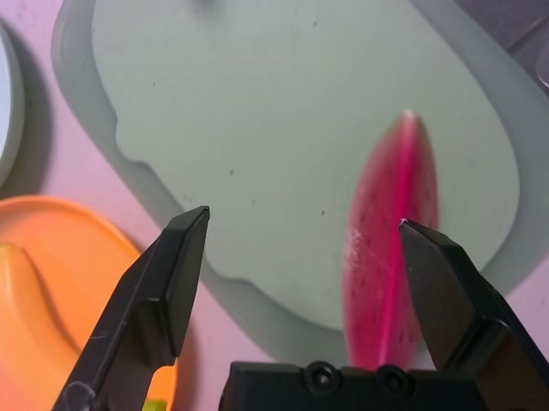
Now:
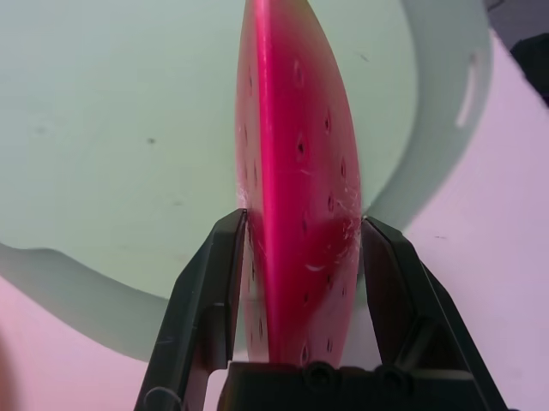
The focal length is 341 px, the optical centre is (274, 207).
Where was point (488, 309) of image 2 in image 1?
out of view
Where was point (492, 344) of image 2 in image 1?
out of view
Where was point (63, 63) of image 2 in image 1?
[280, 156]
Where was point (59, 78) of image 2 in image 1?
[276, 165]
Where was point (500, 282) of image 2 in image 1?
out of view
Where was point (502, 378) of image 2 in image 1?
out of view
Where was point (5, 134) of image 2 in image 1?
[236, 197]
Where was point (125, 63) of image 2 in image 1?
[319, 158]
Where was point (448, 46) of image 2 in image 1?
out of view
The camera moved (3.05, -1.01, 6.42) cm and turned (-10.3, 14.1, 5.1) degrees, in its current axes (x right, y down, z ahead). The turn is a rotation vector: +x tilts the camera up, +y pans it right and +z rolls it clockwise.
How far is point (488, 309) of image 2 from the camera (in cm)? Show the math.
Match in image 1: out of view, so can't triangulate
Depth by eye: about 15.2 cm
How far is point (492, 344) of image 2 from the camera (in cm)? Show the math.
Match in image 1: out of view, so can't triangulate
Depth by eye: about 15.5 cm
